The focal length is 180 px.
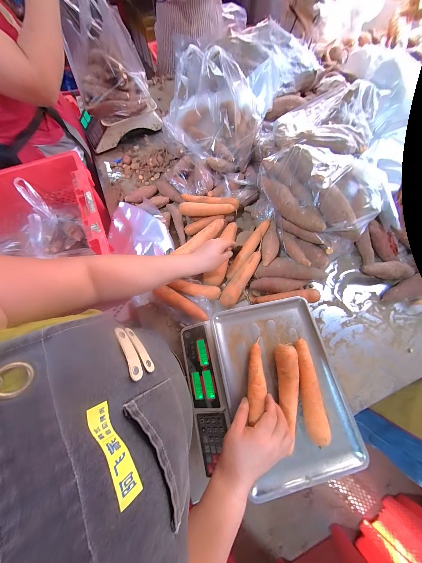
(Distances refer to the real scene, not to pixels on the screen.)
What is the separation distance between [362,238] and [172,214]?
2.046ft

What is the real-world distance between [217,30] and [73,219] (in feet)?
3.551

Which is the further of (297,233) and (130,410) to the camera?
(297,233)

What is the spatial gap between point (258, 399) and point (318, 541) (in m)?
1.270

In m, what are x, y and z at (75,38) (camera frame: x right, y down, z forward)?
(-0.428, -0.766, 0.576)

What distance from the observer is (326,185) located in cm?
42.9

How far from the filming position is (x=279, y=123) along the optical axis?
22.50 inches

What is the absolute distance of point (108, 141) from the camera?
716mm

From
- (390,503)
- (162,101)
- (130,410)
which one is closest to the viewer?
(130,410)

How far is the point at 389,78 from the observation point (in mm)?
515

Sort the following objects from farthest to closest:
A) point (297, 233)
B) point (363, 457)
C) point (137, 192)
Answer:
point (137, 192)
point (297, 233)
point (363, 457)

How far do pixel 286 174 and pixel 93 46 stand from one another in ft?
2.444

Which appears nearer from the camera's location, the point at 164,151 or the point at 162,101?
the point at 164,151

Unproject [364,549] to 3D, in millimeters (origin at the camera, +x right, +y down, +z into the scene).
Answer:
(718, 1252, 853)

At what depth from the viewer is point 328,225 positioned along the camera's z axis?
1.489 feet

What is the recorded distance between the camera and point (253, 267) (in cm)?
51.0

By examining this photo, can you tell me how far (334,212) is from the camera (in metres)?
0.443

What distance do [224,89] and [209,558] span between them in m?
0.995

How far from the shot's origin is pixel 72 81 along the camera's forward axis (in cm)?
171.5

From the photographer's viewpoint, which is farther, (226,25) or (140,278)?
(226,25)

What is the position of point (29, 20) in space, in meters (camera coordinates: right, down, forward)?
(-0.540, -0.776, 0.542)

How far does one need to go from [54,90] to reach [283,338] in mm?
819

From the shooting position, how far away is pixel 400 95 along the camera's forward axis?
1.659 feet
